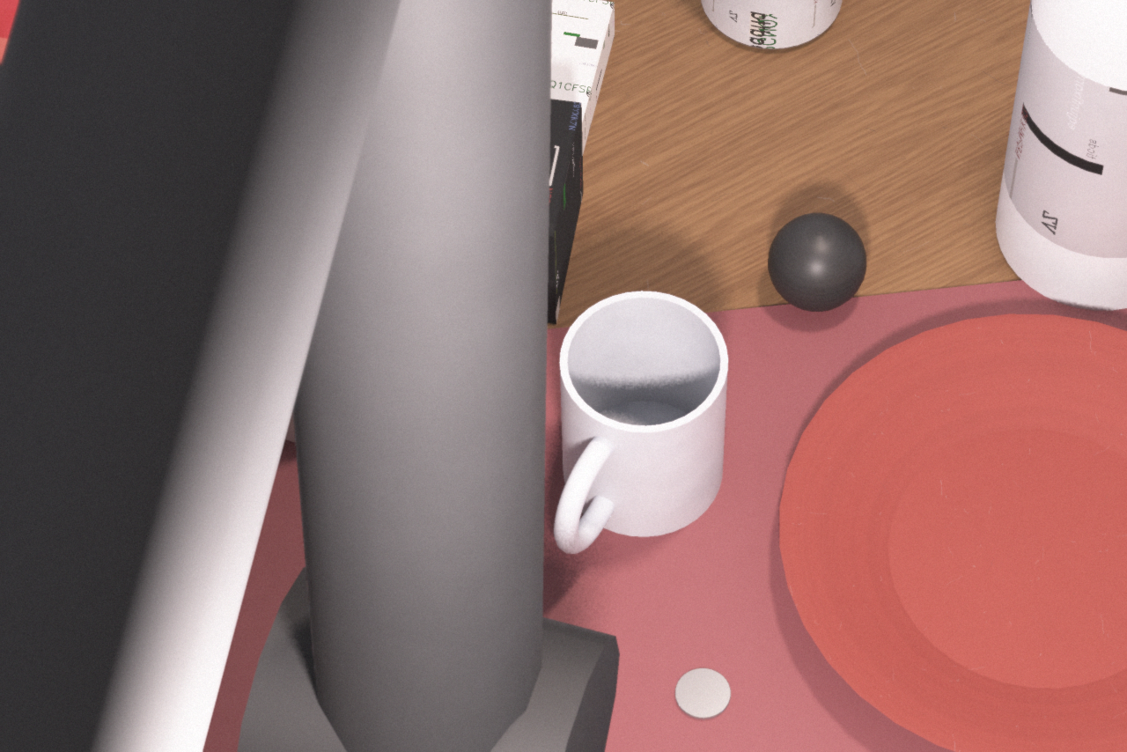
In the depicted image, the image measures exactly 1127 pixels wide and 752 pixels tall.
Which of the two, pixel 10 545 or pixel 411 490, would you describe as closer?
pixel 10 545

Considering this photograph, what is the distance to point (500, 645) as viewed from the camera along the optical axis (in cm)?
106.7

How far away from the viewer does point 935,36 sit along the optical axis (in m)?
1.534

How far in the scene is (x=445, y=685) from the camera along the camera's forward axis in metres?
1.069

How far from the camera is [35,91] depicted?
0.666 metres

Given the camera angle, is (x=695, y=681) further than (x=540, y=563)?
Yes

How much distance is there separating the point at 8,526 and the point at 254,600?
739 mm

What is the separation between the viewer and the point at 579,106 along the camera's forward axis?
1431 millimetres

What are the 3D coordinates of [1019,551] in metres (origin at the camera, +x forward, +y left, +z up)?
(1.379, -0.189, -0.073)

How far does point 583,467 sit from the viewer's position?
132.4 centimetres

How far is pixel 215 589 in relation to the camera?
66.1 centimetres

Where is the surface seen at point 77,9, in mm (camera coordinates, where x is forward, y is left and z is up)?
(667, 98, 74)

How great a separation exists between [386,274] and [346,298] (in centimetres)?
2.0

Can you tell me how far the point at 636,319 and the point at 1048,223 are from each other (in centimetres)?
18.6

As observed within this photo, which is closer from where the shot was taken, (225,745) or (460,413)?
(460,413)

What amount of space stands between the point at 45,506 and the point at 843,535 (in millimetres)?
767

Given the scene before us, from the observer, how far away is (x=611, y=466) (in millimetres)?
1348

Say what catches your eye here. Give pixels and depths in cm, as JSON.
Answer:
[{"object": "mug", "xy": [643, 385], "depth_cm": 141.1}]
